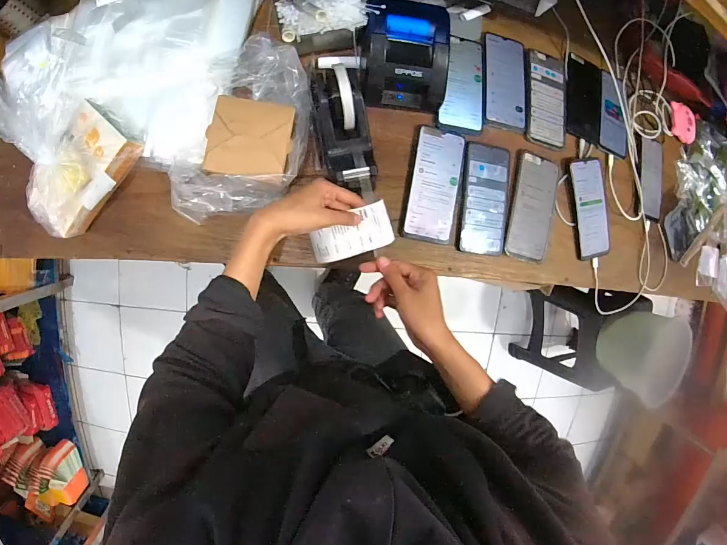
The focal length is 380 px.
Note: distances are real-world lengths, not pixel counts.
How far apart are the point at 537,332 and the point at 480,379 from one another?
1030mm

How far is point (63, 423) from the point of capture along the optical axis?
114.7 centimetres

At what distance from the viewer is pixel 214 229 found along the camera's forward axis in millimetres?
480

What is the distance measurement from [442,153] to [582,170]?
25.7cm

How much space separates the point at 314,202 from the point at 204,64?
26.1 cm

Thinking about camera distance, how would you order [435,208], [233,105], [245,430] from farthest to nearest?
[435,208] > [233,105] > [245,430]

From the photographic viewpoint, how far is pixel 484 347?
4.829 feet

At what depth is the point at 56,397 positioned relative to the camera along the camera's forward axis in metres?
1.14

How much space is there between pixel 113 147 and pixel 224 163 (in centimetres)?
16.4

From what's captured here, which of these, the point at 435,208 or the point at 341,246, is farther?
the point at 435,208

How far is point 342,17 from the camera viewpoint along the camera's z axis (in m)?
0.39

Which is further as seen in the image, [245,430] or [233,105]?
[233,105]

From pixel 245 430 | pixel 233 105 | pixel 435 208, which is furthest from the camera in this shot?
pixel 435 208

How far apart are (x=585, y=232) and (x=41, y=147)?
0.82 m

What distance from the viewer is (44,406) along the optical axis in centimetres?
107.3

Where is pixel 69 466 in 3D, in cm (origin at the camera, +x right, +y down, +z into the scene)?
(-125.9, 82.9, 107.6)

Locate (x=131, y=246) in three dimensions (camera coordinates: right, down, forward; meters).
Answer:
(-0.344, -0.044, 0.481)

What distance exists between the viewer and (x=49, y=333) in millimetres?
1106

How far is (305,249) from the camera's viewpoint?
0.51 m

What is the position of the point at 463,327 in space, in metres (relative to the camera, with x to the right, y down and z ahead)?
(0.399, 0.214, 1.438)

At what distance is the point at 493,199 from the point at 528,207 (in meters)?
0.07

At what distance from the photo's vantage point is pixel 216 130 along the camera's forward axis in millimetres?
412
